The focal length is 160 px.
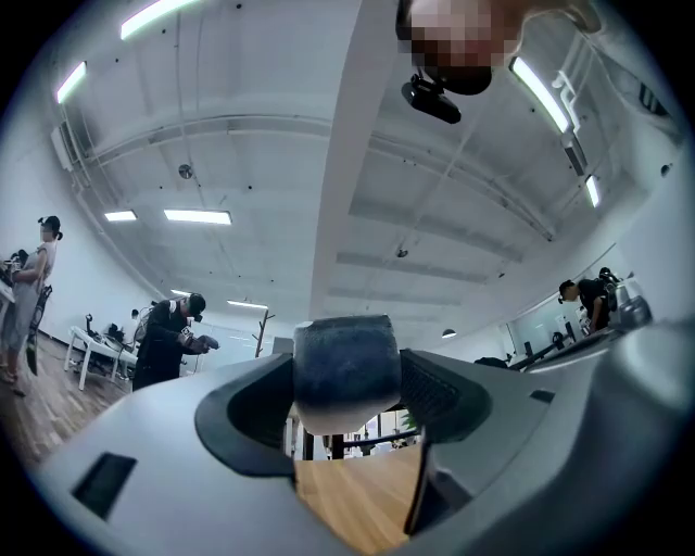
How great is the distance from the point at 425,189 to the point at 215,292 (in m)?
7.329

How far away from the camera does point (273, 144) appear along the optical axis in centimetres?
182.0

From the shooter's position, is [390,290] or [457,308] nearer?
[390,290]

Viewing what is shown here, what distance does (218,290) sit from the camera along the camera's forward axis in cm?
520.3

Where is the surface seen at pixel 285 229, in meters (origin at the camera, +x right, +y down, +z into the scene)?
(-1.269, -0.964, 3.195)

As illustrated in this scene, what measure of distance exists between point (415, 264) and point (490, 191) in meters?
2.465

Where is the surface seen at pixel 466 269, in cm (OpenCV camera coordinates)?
(366.0, -20.0, 437.3)

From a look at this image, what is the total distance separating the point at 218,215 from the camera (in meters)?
1.810

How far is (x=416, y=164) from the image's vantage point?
188.4 cm

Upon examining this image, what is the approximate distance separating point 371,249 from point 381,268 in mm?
698

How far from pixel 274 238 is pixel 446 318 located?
7.636 metres

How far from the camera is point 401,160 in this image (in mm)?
1865

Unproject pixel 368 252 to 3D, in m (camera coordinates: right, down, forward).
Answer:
(0.519, -0.567, 3.832)

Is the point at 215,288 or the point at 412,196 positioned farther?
the point at 215,288

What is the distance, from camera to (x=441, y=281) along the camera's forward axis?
4846 mm

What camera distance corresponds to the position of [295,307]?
6260 millimetres

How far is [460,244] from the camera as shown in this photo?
353.3 cm

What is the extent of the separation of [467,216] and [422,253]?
1359 millimetres

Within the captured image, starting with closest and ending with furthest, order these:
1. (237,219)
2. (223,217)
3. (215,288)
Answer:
(223,217) < (237,219) < (215,288)

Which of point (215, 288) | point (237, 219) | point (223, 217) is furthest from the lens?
point (215, 288)

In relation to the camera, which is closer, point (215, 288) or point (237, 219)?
point (237, 219)

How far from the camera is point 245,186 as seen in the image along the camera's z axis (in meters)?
2.326

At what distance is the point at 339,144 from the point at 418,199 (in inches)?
91.99
